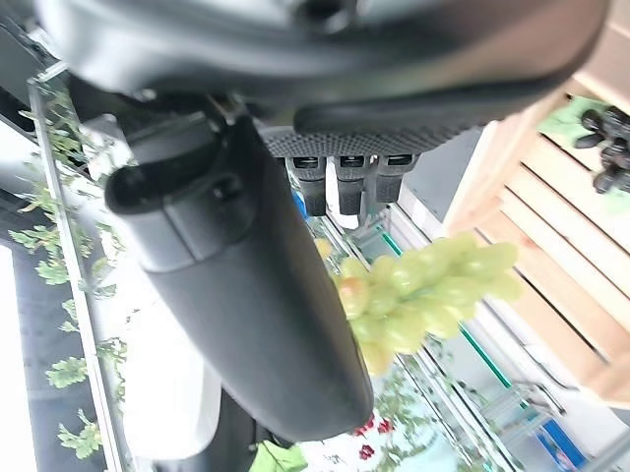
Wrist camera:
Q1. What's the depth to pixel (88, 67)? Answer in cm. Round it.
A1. Approximately 5 cm

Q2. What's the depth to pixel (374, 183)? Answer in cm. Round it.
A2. Approximately 17 cm

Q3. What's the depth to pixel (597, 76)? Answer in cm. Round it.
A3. Approximately 23 cm

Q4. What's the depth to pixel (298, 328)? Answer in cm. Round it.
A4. Approximately 8 cm

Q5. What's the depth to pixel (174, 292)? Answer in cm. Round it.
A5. Approximately 6 cm

